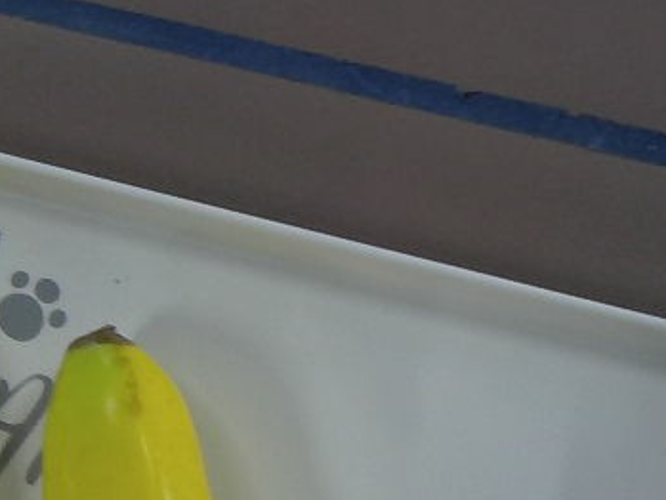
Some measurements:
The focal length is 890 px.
Work out how far pixel <119, 226> is from the camera's viewpoint. Measure in centimeters. Tell me briefly.
=> Close to 25.6 cm.
What is the depth value of pixel <344, 375>, in centimeters? Tell me briefly.
=> About 24.4 cm.
Given 10 cm, is pixel <174, 151> nearer the camera than that? Write 1 for yes and 0 for no.
=> 0
Distance of pixel <535, 123> from the lens, in centimeters? Tell me briefly.
=> Roughly 25.5 cm from the viewpoint.
I'd like the distance from the camera to pixel <571, 474>. Measure in centimeters. Tell me briefly.
=> Somewhere near 23.4 cm.
